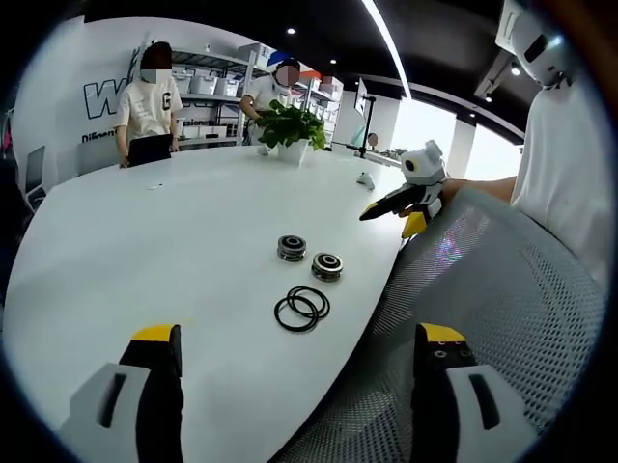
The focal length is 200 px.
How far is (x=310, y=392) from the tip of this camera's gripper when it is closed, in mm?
73

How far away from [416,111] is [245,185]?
20.248 ft

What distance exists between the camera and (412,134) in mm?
4676

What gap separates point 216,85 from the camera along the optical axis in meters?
1.836

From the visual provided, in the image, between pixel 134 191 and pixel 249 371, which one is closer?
pixel 249 371

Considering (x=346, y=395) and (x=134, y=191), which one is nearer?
(x=346, y=395)

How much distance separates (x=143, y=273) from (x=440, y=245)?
1.409 ft

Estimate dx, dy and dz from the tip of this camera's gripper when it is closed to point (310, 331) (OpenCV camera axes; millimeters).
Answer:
(2, 38, 75)

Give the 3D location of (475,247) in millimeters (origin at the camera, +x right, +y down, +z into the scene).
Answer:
(214, 15, 190)

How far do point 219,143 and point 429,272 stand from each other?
3.051m

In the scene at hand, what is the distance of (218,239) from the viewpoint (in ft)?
0.975

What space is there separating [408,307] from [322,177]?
0.634 m

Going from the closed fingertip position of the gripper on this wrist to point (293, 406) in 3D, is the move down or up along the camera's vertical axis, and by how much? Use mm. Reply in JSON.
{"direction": "down", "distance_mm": 76}

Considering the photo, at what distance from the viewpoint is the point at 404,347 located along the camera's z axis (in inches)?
7.08

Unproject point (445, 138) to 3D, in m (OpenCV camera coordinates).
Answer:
(3.949, -2.745, 4.252)

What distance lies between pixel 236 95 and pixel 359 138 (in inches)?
68.14

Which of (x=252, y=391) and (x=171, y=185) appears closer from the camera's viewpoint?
(x=252, y=391)

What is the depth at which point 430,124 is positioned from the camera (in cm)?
435.1

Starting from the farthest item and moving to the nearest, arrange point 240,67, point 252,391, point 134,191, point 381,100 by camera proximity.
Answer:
point 381,100, point 240,67, point 134,191, point 252,391

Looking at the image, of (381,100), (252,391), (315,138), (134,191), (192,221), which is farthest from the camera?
(381,100)

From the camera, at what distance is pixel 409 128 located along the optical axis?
4668mm

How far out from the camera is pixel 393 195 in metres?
0.354

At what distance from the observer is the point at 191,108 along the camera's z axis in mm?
2166

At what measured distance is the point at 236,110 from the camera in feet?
8.649

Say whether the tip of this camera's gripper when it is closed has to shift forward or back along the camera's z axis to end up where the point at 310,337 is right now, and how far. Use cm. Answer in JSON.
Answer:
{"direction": "forward", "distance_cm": 6.9}

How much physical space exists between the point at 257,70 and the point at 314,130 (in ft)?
8.057

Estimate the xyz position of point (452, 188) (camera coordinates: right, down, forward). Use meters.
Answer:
(0.285, -0.092, 0.312)
